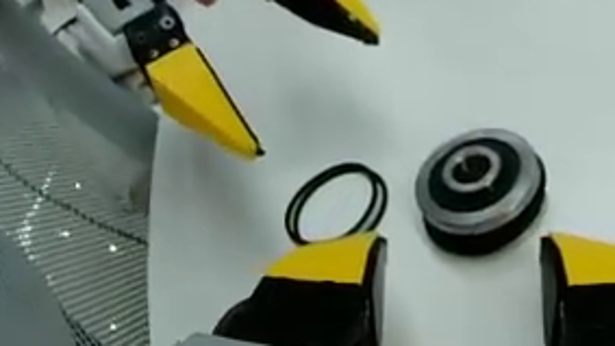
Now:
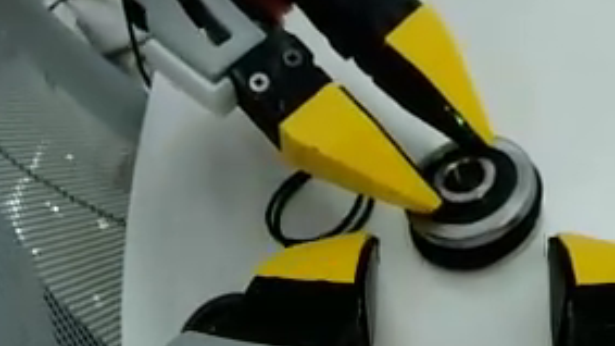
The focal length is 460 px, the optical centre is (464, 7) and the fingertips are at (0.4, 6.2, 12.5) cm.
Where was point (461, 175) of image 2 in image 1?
[468, 166]
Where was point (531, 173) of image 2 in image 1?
[534, 161]
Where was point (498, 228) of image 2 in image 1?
[506, 213]
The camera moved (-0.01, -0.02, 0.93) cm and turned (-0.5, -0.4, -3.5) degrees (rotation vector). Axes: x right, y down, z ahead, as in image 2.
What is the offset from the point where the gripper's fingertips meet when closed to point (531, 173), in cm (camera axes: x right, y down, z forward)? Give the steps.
In image 1: (534, 161)
Lens distortion: small
Corrected for the turn = (534, 161) rotated by (0.5, 0.4, 3.5) degrees = (528, 161)
Disparity in y = 161 - 173 = -12 px
Pixels from centre = 161 - 7 = 154 px
Depth = (focal length * move down - pixels from centre * move ahead) / disparity = (460 * (-0.02) - 154 * 0.93) / (-12) = (-9.2 - 143.22) / (-12) = -152.42 / (-12) = 12.7 cm
Right of the camera ~ 2.0 cm
Down from the camera ~ 4.8 cm
From the fingertips = (right, down, depth) - fingertips = (2.0, 4.8, 12.7) - (0.4, 6.2, 12.5) = (1.6, -1.4, 0.2) cm
Between the fingers? maybe
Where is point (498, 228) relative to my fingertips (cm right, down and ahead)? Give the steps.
In image 1: (506, 213)
Lens distortion: too large to triangulate
Estimated depth ~ 11.9 cm
Right of the camera ~ 1.0 cm
Down from the camera ~ 6.2 cm
From the fingertips = (right, down, depth) - fingertips = (1.0, 6.2, 11.9) - (0.4, 6.2, 12.5) = (0.6, 0.0, -0.6) cm
Between the fingers? yes
